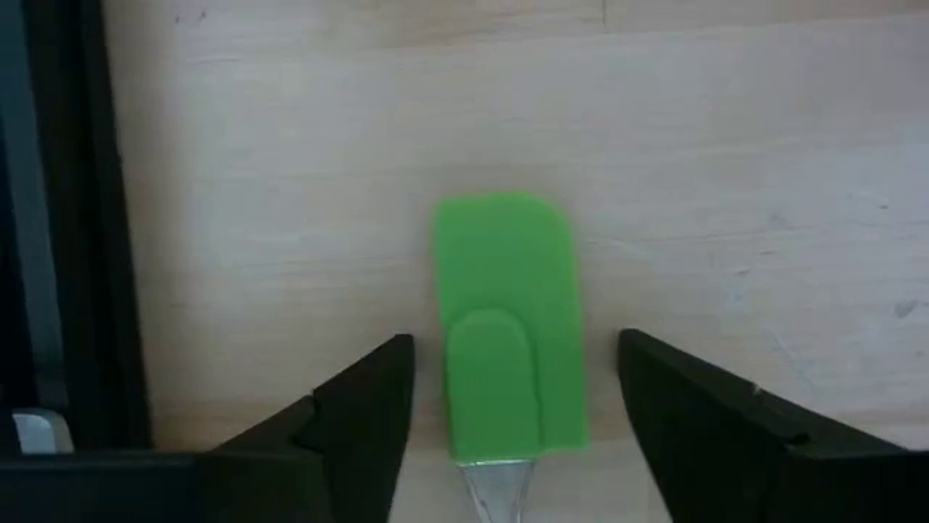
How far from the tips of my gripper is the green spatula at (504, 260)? Around 22 mm, I'd say.
